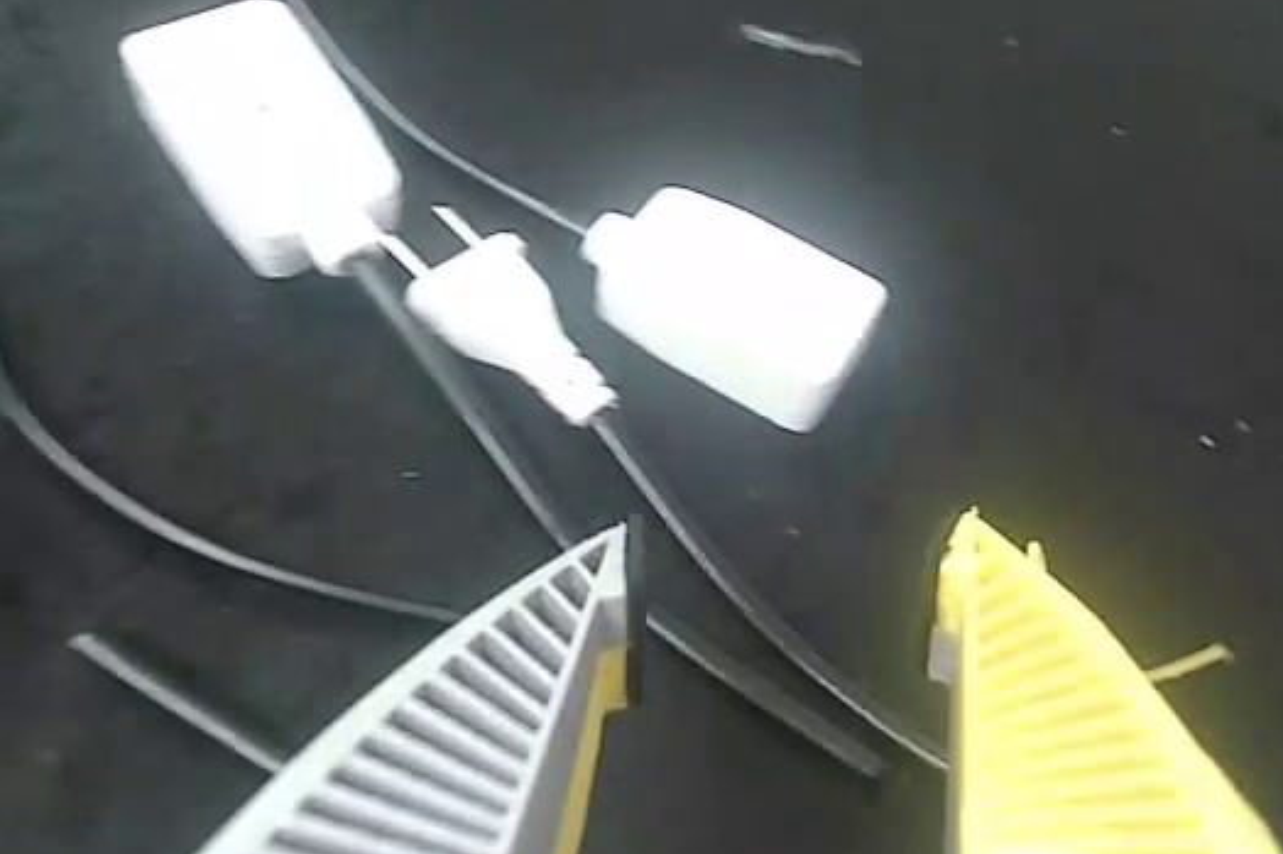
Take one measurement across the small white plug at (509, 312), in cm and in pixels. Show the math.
True size ≈ 4.0 cm
Opposite edges: (445, 259), (613, 399)
Size in the image = √((613 − 445)² + (399 − 259)²) = 219 px
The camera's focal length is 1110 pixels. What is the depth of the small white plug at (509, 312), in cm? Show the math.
Depth = focal length × true size / size in the image = 1110 × 4.0 / 219 = 20.3 cm
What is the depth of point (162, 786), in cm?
16.5
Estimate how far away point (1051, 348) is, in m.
0.243
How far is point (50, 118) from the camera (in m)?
0.219
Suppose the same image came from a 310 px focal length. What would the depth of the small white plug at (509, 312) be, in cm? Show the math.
Depth = focal length × true size / size in the image = 310 × 4.0 / 219 = 5.7 cm
